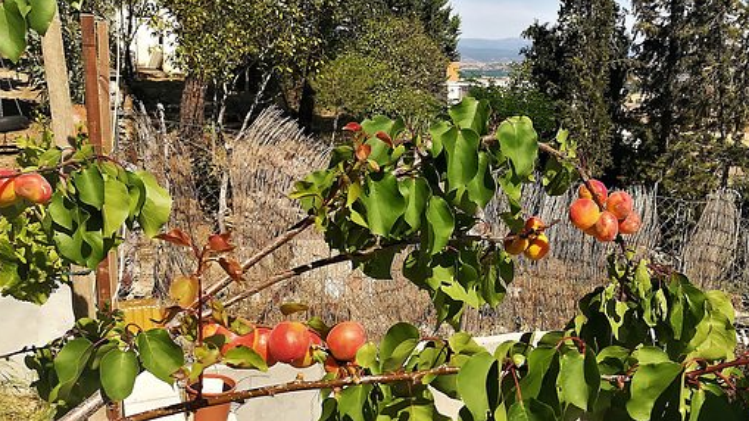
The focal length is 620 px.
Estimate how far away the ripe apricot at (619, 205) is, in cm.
119.6
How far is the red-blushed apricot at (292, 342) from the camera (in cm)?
84.1
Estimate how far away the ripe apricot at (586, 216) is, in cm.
112.3
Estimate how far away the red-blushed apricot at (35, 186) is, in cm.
84.8
